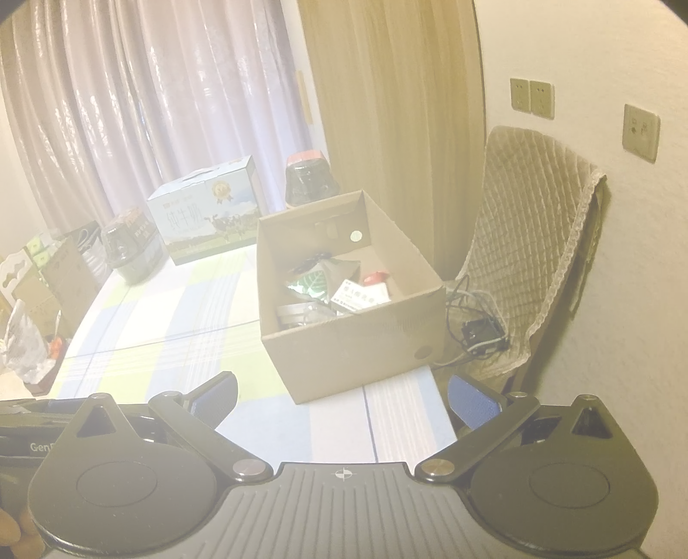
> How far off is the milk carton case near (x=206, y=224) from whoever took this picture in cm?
73.0 cm.
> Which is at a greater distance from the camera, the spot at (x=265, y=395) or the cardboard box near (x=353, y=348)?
The spot at (x=265, y=395).
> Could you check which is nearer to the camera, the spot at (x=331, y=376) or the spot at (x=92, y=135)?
The spot at (x=331, y=376).
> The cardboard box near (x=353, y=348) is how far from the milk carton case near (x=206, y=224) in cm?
55.3 cm.
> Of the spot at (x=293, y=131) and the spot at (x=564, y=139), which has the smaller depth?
The spot at (x=564, y=139).
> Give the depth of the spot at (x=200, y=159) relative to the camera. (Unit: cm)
147.8 cm.
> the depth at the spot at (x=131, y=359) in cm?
53.9 cm.
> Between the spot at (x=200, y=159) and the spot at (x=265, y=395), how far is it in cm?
150.2 cm.
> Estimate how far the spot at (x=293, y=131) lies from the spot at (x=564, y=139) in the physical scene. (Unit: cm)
128.3 cm.
